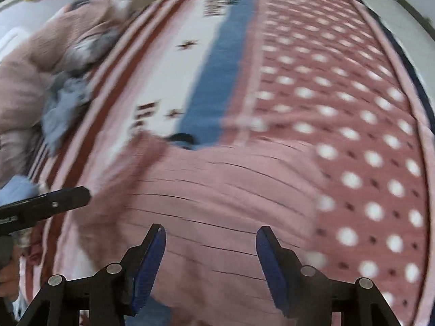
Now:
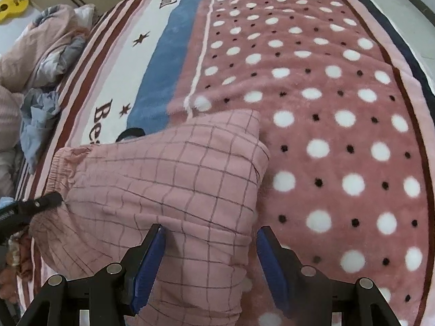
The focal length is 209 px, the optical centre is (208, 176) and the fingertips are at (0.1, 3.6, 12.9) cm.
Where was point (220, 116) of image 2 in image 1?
[282, 145]
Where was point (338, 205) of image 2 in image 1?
[361, 225]
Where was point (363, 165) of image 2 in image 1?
[382, 196]
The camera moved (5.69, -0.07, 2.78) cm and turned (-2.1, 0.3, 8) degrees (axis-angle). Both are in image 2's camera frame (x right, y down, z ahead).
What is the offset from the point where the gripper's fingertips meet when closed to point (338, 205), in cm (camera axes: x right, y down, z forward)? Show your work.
Match in image 1: (361, 225)
Lens distortion: too large to triangulate
Depth ≈ 13.6 cm
Right of the camera ≈ 9.9 cm
Down from the camera ≈ 2.2 cm
Offset = (right, down, depth) - fingertips = (9.9, 2.2, 13.6) - (0.1, 3.6, 12.9) = (9.8, -1.4, 0.7) cm
Between the fingers? no
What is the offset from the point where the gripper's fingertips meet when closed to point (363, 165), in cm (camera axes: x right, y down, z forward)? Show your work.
Match in image 1: (382, 196)
Lens distortion: too large to triangulate
Depth ≈ 13.5 cm
Right of the camera ≈ 12.5 cm
Down from the camera ≈ -0.9 cm
Offset = (right, down, depth) - fingertips = (12.5, -0.9, 13.5) - (0.1, 3.6, 12.9) = (12.4, -4.5, 0.6) cm
Between the fingers? no
